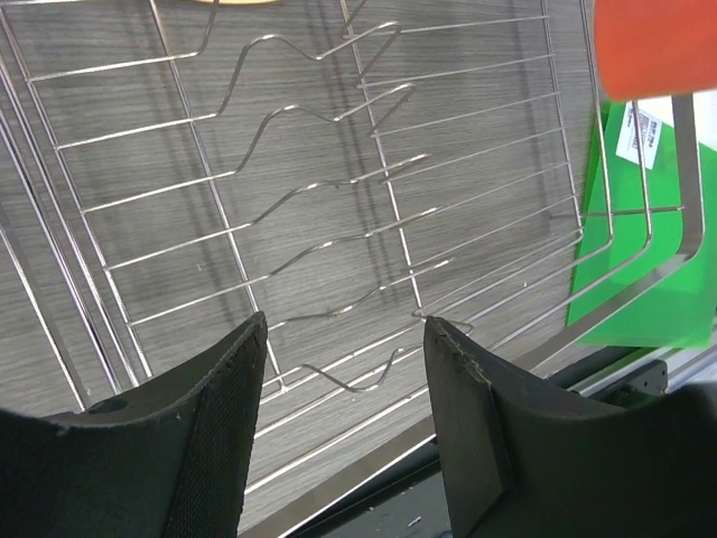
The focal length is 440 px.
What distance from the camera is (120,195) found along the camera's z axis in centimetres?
23.2

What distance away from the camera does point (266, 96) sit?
10.53 inches

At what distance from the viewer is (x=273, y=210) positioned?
0.275 m

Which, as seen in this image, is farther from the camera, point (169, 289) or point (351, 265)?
point (351, 265)

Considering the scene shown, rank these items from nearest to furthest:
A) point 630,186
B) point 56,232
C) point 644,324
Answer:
point 56,232 → point 630,186 → point 644,324

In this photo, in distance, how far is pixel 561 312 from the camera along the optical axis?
427 mm

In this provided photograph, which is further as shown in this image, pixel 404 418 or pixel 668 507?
pixel 404 418

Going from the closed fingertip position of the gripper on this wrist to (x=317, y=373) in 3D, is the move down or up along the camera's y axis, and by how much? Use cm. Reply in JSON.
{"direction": "down", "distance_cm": 4.5}

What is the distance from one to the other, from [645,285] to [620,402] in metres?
0.221

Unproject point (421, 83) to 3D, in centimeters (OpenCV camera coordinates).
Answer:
(4.6, -13.9, 32.5)

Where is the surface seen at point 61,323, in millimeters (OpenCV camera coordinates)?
(-152, 27, 222)

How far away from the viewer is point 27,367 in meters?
0.217

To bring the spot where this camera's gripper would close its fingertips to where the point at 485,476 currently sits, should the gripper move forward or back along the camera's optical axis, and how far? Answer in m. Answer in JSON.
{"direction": "back", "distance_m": 0.064}

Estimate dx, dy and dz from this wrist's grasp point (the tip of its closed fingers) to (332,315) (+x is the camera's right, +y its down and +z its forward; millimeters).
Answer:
(-15, 12, 152)

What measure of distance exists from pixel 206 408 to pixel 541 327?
387mm

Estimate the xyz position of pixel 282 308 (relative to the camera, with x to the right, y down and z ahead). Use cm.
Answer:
(-4.9, 2.4, 28.3)

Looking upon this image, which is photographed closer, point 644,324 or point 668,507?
point 668,507

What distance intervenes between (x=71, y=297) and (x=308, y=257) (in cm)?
13.4

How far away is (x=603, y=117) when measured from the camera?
426 millimetres

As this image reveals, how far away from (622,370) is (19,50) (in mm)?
577

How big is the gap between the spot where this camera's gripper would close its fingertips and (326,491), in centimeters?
8.6

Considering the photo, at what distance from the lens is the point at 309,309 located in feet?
0.959

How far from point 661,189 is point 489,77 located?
273 mm

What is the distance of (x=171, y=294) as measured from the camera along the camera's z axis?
248 millimetres

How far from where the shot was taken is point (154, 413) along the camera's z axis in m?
0.071

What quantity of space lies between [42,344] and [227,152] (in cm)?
14.1

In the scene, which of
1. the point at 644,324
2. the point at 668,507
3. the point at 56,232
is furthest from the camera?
the point at 644,324
